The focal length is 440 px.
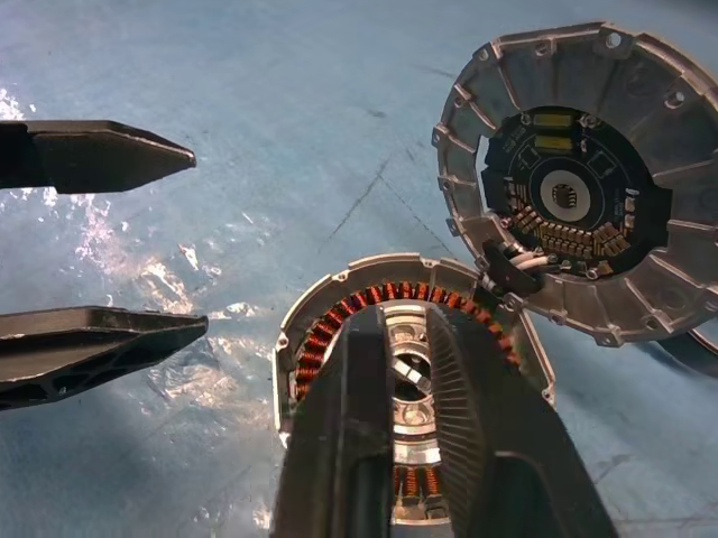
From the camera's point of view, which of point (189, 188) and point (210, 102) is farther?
point (210, 102)

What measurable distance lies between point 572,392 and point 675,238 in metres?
0.092

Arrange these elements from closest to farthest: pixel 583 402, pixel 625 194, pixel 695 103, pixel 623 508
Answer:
pixel 695 103
pixel 625 194
pixel 623 508
pixel 583 402

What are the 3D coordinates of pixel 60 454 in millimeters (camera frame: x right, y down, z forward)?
(-114, 72, 170)

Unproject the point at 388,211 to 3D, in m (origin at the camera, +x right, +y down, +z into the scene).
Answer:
(0.019, -0.032, 0.239)

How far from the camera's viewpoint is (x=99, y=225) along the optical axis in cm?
23.8

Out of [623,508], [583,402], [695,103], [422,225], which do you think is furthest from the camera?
[422,225]

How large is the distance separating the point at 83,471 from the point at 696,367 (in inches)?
9.67

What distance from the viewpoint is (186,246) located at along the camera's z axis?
22.9cm

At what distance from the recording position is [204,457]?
0.563 ft

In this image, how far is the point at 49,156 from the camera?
15.7 cm

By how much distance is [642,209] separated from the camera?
11.2 cm

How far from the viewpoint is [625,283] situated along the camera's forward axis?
12.4 centimetres

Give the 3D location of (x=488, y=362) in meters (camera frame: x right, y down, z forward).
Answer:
(0.023, 0.016, 0.075)

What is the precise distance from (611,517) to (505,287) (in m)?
0.087

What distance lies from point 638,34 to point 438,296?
0.107m

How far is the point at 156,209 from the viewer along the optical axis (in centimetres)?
24.4

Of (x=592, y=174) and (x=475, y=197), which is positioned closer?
(x=592, y=174)

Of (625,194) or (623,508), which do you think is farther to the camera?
(623,508)

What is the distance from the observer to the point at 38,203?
0.819 ft

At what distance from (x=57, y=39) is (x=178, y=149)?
0.967ft

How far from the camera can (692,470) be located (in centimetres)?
16.1

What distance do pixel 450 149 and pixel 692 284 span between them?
81mm
